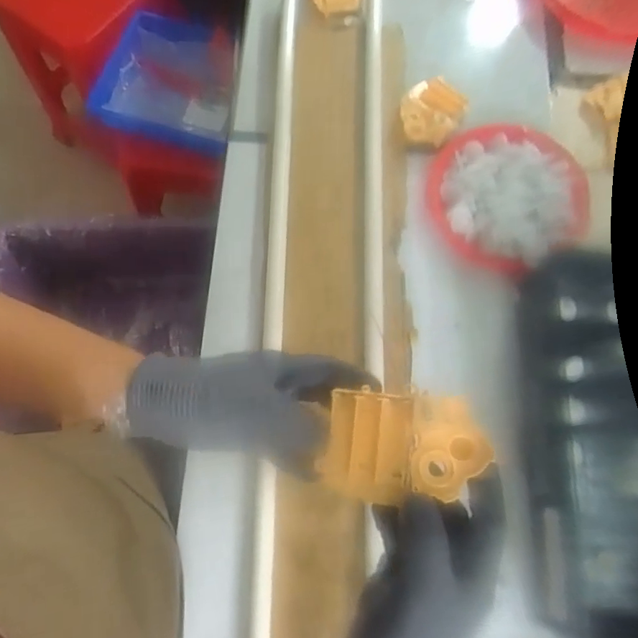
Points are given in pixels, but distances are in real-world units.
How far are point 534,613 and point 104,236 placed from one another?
0.89 meters

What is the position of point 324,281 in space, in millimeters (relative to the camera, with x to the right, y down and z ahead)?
(6, -43, 573)

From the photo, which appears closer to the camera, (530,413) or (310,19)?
(530,413)

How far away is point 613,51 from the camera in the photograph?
65.7 centimetres

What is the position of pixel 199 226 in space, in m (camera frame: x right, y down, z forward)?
(-0.233, -0.180, 0.964)

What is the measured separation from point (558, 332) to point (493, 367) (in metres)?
0.08

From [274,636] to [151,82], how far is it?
100.1 centimetres

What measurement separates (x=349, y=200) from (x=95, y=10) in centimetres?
96.2

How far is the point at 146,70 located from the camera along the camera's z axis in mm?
1020

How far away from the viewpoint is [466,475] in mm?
298

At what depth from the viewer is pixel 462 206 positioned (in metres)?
0.56

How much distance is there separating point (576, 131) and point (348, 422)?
551mm

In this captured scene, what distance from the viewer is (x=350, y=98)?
61.7 cm

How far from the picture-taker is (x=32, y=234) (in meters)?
0.92

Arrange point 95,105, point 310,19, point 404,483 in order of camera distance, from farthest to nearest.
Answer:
point 95,105 → point 310,19 → point 404,483

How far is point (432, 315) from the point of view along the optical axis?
1.829ft

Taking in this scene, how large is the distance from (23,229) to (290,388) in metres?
0.82

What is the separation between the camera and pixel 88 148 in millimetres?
1575

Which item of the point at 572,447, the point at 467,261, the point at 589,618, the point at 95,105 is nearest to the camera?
the point at 589,618

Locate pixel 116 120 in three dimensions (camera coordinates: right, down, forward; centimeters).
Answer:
(-38.7, -37.9, 94.2)

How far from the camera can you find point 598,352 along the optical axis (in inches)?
20.71

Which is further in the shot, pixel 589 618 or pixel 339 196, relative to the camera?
pixel 339 196

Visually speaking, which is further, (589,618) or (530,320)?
(530,320)
